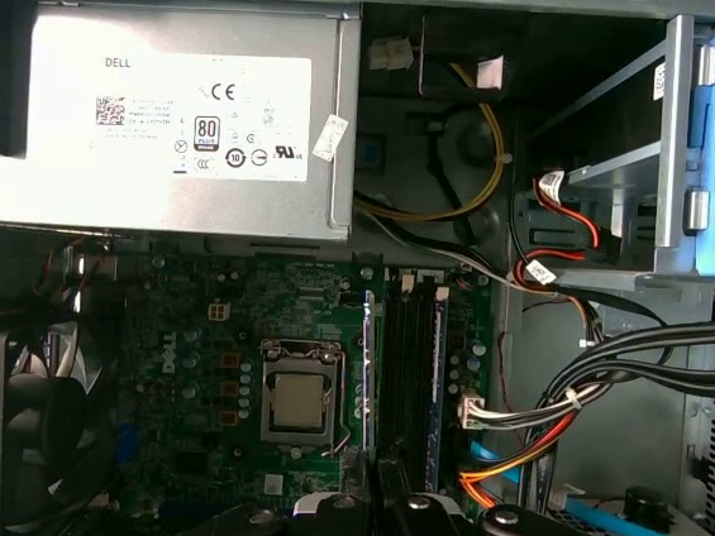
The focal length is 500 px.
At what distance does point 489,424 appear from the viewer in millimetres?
285

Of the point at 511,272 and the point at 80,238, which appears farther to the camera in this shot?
the point at 511,272

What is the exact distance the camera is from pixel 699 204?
0.561 ft

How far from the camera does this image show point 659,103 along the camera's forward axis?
186mm

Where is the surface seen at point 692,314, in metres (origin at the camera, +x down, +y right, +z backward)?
(0.026, 0.189, -0.286)

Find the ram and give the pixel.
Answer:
(371, 369)

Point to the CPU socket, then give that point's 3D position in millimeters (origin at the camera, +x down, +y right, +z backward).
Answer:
(300, 400), at (82, -35, -310)

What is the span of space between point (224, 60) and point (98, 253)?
0.529 feet

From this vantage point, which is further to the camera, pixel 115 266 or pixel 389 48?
pixel 115 266

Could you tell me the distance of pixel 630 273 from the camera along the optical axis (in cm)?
18.8

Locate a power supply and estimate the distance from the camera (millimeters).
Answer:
(163, 114), 172 millimeters

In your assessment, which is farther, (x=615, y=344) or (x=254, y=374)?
(x=254, y=374)

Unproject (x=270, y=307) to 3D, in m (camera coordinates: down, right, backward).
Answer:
(0.025, -0.055, -0.315)

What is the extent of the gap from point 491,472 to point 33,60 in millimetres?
283

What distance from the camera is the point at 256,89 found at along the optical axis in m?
0.172

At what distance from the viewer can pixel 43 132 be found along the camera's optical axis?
17.0cm

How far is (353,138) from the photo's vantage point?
17.4 centimetres

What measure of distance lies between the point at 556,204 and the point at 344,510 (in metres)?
0.205

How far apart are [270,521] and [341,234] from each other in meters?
0.099

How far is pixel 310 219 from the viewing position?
6.83 inches
